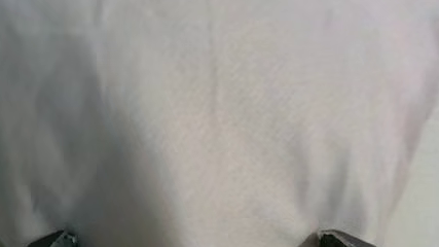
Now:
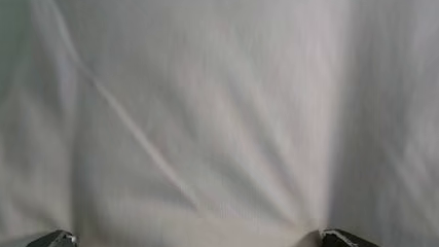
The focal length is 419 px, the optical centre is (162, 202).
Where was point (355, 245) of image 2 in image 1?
on the gripper
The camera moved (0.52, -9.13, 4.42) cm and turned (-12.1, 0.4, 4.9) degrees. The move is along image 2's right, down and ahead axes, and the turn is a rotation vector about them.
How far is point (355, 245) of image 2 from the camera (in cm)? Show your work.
Match in image 1: it moves with the camera, so can't triangulate
Estimated depth ≈ 9.1 cm
